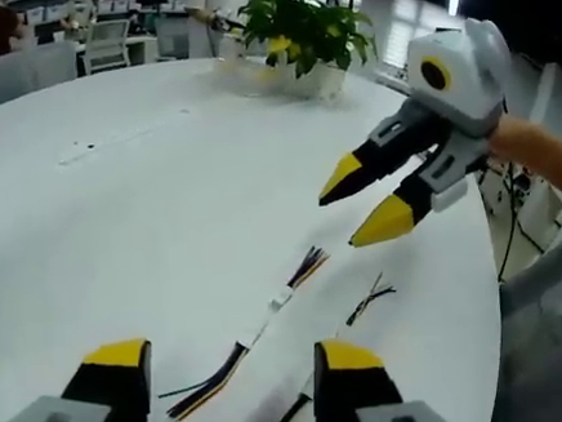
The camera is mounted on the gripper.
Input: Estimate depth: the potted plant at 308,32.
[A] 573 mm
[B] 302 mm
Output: A
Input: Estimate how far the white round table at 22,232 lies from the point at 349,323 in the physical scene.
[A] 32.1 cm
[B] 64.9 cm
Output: A
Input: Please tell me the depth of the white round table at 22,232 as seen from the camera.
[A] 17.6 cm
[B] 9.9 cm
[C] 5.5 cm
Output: A
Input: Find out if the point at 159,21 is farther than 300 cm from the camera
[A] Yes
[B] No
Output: B
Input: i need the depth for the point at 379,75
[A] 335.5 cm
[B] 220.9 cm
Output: A
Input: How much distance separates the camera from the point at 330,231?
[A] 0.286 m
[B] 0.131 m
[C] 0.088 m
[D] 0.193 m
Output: A
